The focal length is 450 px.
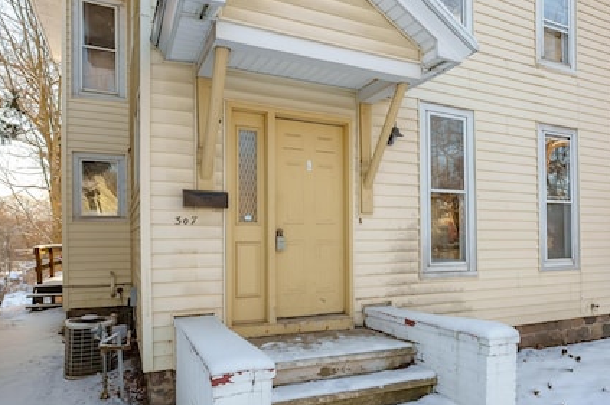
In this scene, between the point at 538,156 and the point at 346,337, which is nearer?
the point at 346,337

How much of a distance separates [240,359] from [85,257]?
6.34m

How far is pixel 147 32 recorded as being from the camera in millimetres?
4127

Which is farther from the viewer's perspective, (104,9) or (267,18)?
(104,9)

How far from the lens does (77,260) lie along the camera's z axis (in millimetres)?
7880

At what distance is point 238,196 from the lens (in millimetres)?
4417

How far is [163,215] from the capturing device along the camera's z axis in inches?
157

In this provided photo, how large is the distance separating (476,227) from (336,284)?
2056mm

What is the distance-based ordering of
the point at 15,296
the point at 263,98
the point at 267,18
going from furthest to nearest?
the point at 15,296, the point at 263,98, the point at 267,18

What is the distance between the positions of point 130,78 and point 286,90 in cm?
305

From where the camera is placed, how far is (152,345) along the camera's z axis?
3.85 m

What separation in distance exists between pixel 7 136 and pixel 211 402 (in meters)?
5.51

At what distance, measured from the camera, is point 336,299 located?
4.69 metres

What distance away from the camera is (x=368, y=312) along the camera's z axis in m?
4.62

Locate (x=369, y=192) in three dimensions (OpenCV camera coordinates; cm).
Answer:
(70, -10, 482)

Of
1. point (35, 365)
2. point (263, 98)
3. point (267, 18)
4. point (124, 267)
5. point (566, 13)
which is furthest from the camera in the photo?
point (124, 267)

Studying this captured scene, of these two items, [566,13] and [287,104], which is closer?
[287,104]

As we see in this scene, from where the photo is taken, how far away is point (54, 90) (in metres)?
14.8

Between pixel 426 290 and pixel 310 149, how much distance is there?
82.3 inches

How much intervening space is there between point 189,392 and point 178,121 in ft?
7.44

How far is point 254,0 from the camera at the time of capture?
3.52 metres

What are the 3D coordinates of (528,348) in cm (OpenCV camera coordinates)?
(301, 196, 578)

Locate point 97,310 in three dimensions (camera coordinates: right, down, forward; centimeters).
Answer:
(-359, 190, 808)
